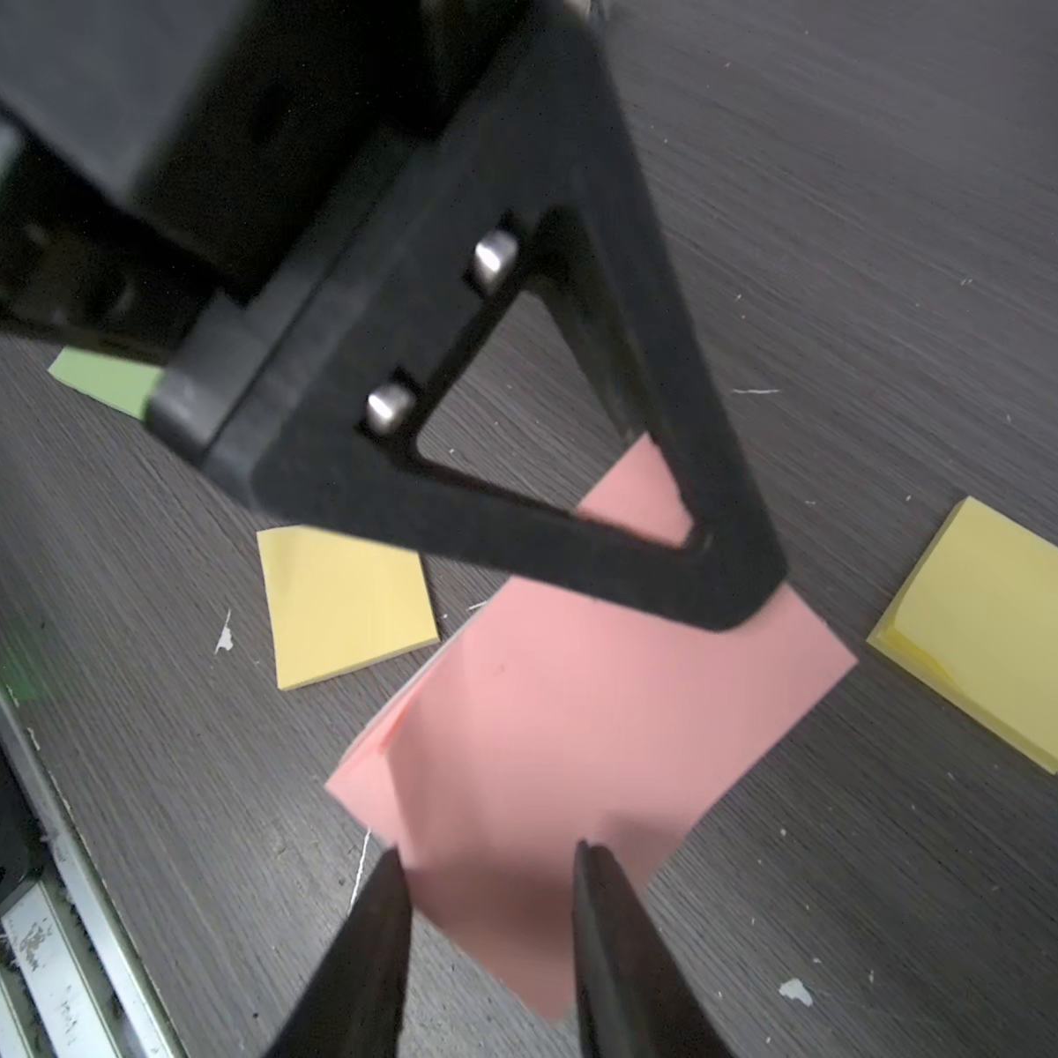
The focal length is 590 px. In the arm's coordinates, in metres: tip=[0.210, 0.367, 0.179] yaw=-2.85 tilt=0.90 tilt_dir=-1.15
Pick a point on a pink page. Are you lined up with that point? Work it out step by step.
Pink page: at (584, 718)
Going straight down, the gripper lands at: (508, 873)
Offset right in the image ≈ 0.013 m
Offset up in the image ≈ 0.021 m
Image right, in the arm's axes = (cos(yaw), sin(yaw)) = (cos(-2.85), sin(-2.85)) = (-0.958, -0.287)
Image up, in the arm's axes = (-sin(yaw), cos(yaw)) = (0.287, -0.958)
Move = offset right · image right + offset up · image up = 0.013 · (-0.958, -0.287) + 0.021 · (0.287, -0.958) = (-0.006, -0.024) m
Target = tip + move = (0.210, 0.367) + (-0.006, -0.024) = (0.204, 0.343) m
Distance to move = √((-0.006)² + (-0.024)²) = 0.025 m
Lined up (within 0.02 m)? 0.025 ≥ 0.02, so no
